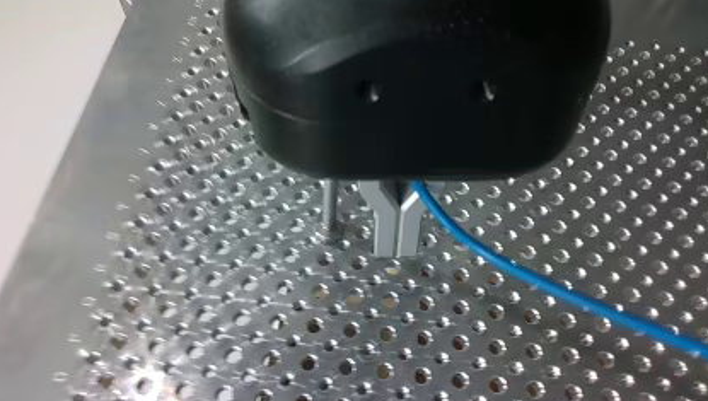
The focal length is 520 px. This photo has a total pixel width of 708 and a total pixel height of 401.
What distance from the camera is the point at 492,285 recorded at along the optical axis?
298 millimetres

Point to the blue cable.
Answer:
(539, 287)

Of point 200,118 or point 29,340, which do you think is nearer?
point 29,340

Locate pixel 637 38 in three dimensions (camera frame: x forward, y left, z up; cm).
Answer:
(40.8, -22.1, 12.6)

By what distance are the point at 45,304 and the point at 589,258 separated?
0.309 metres

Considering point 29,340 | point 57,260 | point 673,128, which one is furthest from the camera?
point 673,128

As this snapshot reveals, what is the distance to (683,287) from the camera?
0.307 m

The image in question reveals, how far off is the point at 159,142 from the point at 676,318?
0.329 meters

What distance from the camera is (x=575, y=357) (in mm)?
281

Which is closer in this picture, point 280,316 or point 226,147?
point 280,316

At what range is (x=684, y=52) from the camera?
1.324ft

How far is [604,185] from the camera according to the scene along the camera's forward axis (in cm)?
33.7

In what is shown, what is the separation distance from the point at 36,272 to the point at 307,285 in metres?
0.150

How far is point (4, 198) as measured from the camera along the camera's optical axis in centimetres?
32.0

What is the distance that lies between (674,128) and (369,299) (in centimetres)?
25.4

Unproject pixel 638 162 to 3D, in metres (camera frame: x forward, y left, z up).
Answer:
(0.349, -0.191, 0.025)

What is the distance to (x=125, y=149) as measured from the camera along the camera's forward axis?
331mm

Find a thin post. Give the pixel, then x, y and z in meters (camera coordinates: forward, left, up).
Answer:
(330, 205), at (0.281, 0.013, -0.003)

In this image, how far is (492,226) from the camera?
1.043 ft
